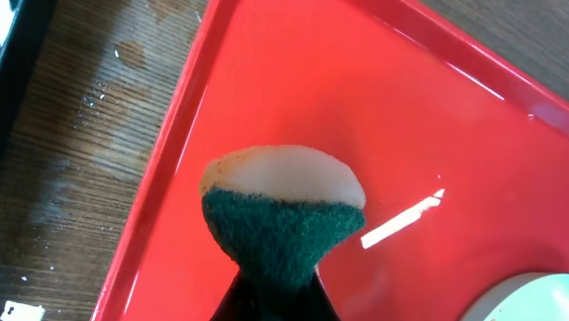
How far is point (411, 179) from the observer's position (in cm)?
21.0

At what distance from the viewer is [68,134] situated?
0.145 m

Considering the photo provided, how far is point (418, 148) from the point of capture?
208 millimetres

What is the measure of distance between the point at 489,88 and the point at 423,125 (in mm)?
59

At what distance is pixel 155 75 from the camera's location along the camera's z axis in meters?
0.154

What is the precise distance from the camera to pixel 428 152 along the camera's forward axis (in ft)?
0.694

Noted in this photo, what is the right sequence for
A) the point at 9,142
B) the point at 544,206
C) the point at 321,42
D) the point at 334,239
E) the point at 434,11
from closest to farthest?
1. the point at 334,239
2. the point at 9,142
3. the point at 321,42
4. the point at 434,11
5. the point at 544,206

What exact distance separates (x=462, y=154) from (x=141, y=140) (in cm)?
20.3

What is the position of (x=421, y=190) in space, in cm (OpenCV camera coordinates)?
(9.0, 2.0, 21.4)

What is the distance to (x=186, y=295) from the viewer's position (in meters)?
0.171

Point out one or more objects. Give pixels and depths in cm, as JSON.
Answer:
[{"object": "green-and-white sponge", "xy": [283, 206], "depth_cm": 7.2}]

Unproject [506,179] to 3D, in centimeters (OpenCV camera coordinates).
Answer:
(16.4, 1.4, 23.8)

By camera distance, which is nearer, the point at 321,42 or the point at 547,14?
the point at 321,42

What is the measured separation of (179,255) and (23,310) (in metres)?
0.074

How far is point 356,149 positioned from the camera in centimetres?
19.3

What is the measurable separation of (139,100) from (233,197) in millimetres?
105

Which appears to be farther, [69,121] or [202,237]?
[202,237]

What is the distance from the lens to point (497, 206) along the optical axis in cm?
23.9
